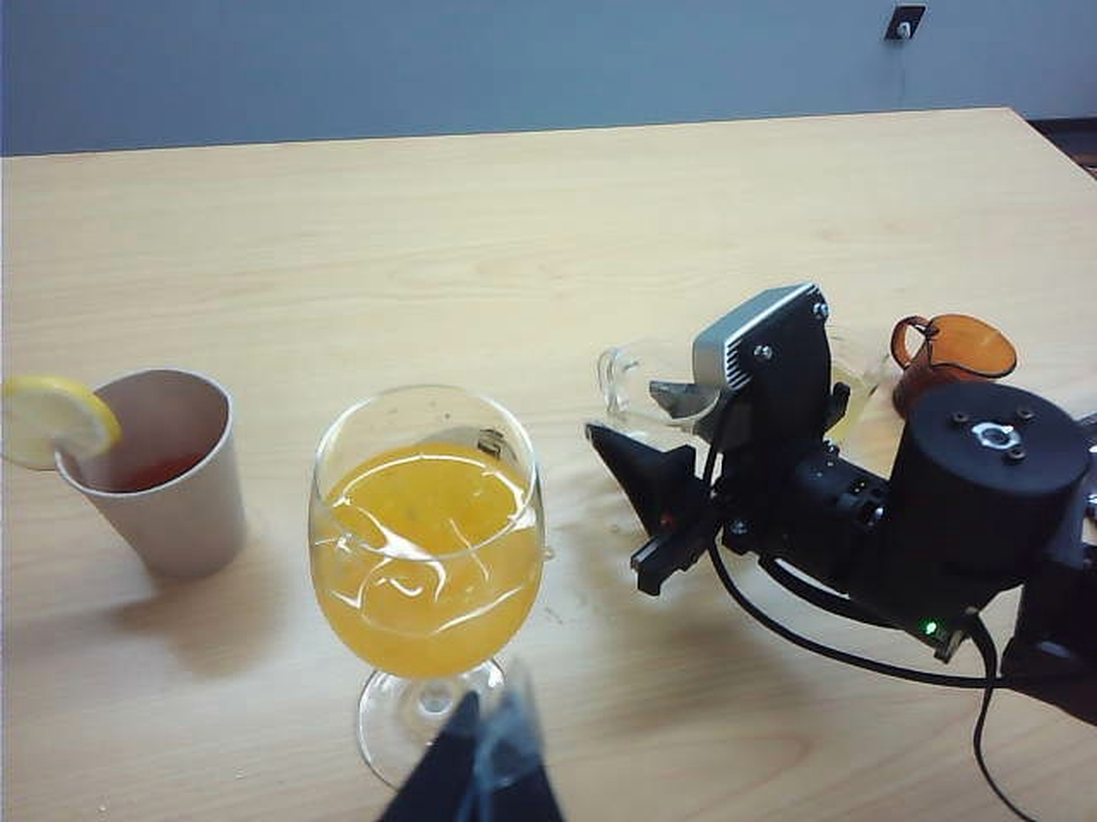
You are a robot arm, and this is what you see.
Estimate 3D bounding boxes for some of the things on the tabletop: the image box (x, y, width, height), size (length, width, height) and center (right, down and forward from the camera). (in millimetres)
wine glass: [309, 385, 234, 401], [72, 68, 197], [-44, 84, 302] mm

